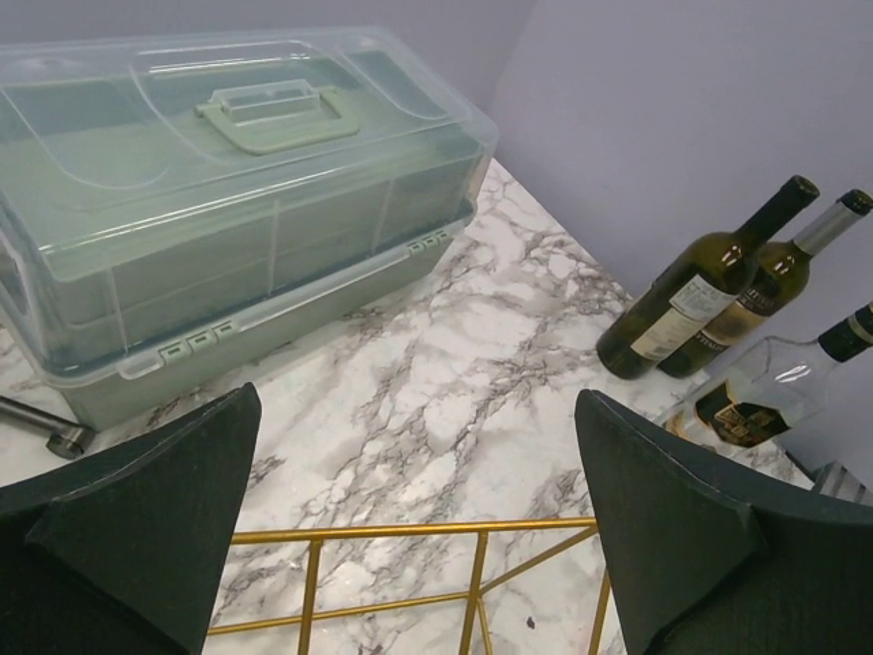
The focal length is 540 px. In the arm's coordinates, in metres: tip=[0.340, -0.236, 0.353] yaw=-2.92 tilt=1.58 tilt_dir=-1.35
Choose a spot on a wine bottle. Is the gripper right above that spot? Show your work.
Wine bottle: at (774, 388)
Spot straight below the gripper: (280, 638)
Error right in the image ≈ 0.371 m
Error up in the image ≈ 0.184 m
Image right, in the arm's axes = (cos(yaw), sin(yaw)) = (cos(-2.92), sin(-2.92)) = (-0.976, -0.220)
Image up, in the arm's axes = (-sin(yaw), cos(yaw)) = (0.220, -0.976)
Move = error right × image right + error up × image up = 0.371 × (-0.976, -0.220) + 0.184 × (0.220, -0.976) = (-0.322, -0.261) m
Goal = tip + move = (0.340, -0.236) + (-0.322, -0.261) = (0.018, -0.497) m
Distance to move = √((-0.322)² + (-0.261)²) = 0.414 m
Lined up (within 0.02 m)? 0.414 ≥ 0.02, so no
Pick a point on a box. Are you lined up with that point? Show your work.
Box: at (205, 190)
Spot straight below the gripper: (280, 638)
Error right in the image ≈ -0.110 m
Error up in the image ≈ 0.204 m
Image right, in the arm's axes = (cos(yaw), sin(yaw)) = (cos(-2.92), sin(-2.92)) = (-0.976, -0.220)
Image up, in the arm's axes = (-sin(yaw), cos(yaw)) = (0.220, -0.976)
Move = error right × image right + error up × image up = -0.110 × (-0.976, -0.220) + 0.204 × (0.220, -0.976) = (0.152, -0.175) m
Goal = tip + move = (0.340, -0.236) + (0.152, -0.175) = (0.492, -0.411) m
Distance to move = √(0.152² + (-0.175)²) = 0.232 m
Lined up (within 0.02 m)? 0.232 ≥ 0.02, so no
